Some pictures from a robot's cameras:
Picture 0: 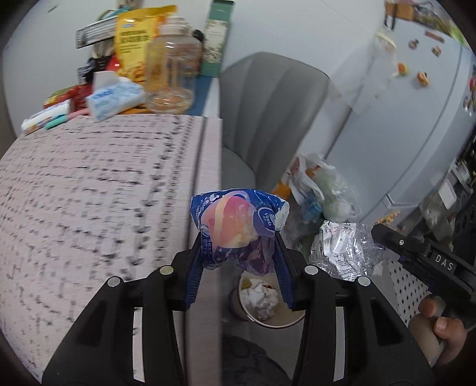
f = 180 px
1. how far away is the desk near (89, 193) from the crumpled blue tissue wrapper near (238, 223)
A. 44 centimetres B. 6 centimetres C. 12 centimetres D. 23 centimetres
D
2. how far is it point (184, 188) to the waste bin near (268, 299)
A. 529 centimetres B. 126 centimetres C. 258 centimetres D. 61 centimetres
D
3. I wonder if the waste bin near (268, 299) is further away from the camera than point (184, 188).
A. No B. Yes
B
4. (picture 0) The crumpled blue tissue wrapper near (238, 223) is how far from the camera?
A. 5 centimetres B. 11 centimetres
B
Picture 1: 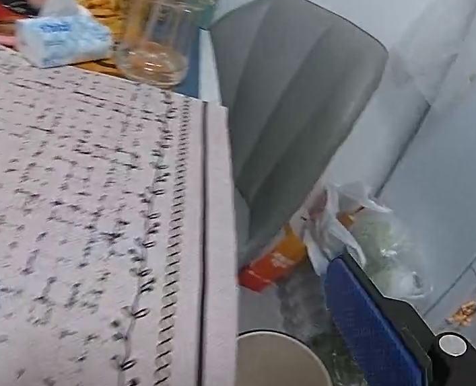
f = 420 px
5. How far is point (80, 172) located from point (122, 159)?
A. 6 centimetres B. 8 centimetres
A
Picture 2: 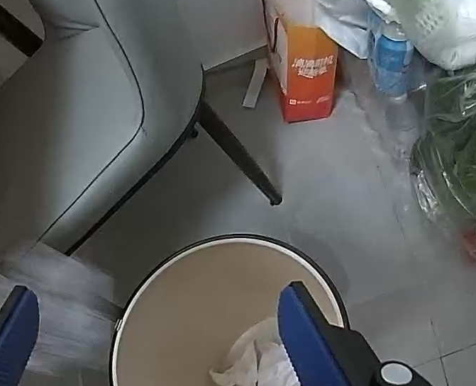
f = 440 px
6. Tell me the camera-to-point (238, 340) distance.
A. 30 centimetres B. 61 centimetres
B
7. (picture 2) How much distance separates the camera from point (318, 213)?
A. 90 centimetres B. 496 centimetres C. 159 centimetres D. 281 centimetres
A
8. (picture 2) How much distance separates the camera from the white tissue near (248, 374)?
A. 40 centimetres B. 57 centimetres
B
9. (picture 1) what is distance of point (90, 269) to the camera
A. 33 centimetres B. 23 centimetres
A
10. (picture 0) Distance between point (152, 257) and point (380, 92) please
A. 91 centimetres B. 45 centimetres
A
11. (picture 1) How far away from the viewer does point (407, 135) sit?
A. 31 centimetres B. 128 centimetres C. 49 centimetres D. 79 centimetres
B
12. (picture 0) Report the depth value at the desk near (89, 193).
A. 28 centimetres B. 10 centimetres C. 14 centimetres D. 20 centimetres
D
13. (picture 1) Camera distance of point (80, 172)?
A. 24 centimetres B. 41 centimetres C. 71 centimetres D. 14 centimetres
B
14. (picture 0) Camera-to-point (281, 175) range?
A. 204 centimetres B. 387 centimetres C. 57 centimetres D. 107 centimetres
C
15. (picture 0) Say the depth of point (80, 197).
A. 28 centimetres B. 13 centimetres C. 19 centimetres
C
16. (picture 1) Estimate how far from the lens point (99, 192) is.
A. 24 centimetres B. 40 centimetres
B
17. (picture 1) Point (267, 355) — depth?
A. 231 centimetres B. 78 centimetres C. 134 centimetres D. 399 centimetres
B
